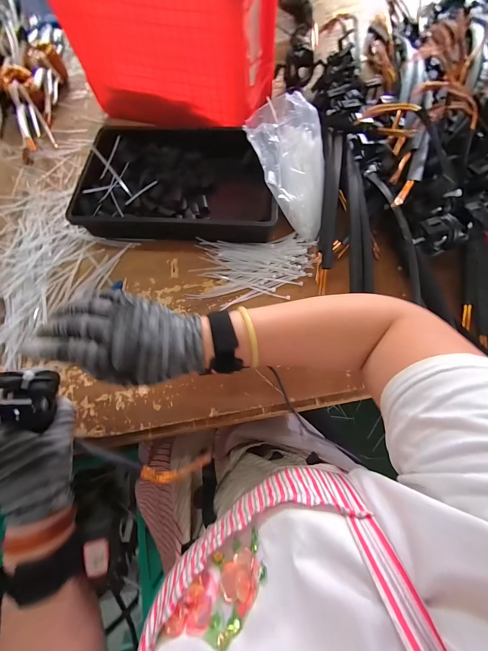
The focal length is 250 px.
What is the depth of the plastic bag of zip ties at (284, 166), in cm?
44.1
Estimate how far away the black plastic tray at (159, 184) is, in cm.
50.2
